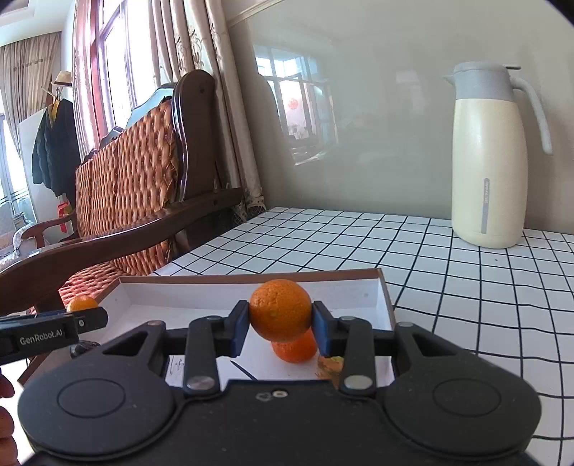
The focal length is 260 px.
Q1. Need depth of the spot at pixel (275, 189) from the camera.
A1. 70.0 cm

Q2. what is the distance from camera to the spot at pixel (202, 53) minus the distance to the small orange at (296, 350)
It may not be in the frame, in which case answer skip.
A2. 37.6 cm

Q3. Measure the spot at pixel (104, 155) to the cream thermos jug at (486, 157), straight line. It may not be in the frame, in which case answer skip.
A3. 130.4 cm

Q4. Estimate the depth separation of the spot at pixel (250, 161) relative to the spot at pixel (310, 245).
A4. 24.2 cm

